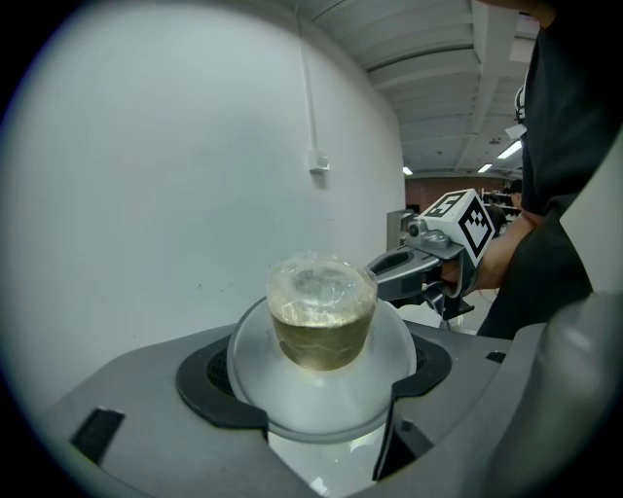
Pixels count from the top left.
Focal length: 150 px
[INFO] point <203, 160> or point <326, 191> in front: Point <203, 160>.
[INFO] point <212, 231> z-depth: 35.6 cm.
[INFO] point <203, 160>–point <218, 303> distance: 41.0 cm.
[INFO] real distance point <290, 239> to point <212, 224>: 27.8 cm.
[INFO] viewer distance to point <218, 303>: 38.4 cm.
[INFO] distance from point <317, 363> to point <326, 191>: 69.0 cm.
[INFO] farthest of point <290, 239> and point <317, 363>: Point <290, 239>.
